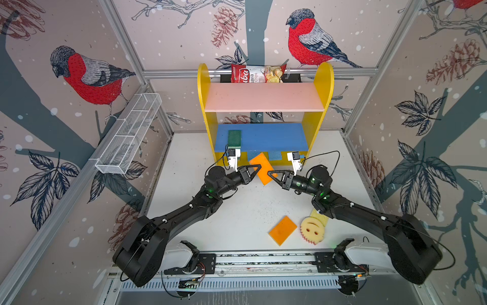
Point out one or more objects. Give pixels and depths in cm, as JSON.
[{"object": "yellow smiley face sponge", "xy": [312, 229], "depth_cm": 80.9}]
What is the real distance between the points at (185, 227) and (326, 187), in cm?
45.8
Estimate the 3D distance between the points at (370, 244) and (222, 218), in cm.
58.8
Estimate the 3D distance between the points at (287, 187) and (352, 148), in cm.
75.5
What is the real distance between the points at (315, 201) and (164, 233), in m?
0.480
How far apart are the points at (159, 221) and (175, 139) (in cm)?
82.2
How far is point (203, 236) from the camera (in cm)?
83.3
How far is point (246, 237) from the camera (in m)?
0.817
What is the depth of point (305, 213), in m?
0.882
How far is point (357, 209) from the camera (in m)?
0.545
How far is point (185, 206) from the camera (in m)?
0.559
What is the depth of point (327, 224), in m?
0.847
